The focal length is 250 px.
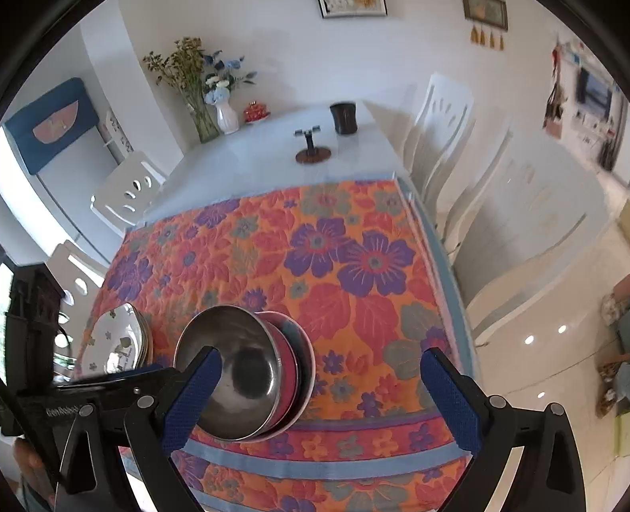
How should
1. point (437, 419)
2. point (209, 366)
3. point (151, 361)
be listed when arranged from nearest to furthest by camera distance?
point (209, 366) < point (437, 419) < point (151, 361)

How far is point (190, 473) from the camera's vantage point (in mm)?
187

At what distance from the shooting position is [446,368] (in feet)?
0.262

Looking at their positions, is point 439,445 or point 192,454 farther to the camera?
point 192,454

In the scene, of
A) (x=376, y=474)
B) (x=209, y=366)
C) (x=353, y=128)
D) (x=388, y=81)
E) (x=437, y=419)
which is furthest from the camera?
(x=388, y=81)

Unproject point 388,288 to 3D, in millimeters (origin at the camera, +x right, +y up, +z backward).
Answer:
(96, -41, -307)

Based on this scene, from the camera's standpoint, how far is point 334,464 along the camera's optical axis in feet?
0.602

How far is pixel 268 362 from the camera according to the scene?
0.210 meters

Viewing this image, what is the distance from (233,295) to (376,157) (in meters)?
0.443

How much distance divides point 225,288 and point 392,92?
1.070m

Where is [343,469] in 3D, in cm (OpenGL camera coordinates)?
(2.9, -21.5, -17.8)

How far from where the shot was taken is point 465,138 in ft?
1.822

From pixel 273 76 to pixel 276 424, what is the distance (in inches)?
44.66

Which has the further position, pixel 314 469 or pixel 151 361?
pixel 151 361

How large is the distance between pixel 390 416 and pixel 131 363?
384 millimetres

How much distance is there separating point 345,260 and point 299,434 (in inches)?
9.39

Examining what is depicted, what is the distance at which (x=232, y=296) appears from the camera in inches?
13.82

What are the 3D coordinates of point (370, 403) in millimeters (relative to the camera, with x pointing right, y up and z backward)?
(59, -155, -222)

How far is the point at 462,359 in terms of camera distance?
22.6 centimetres

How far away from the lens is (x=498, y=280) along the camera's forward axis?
0.441 meters

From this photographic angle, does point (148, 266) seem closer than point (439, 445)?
No

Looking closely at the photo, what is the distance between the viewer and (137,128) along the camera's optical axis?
0.761m

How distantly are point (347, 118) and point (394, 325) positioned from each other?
0.583 m
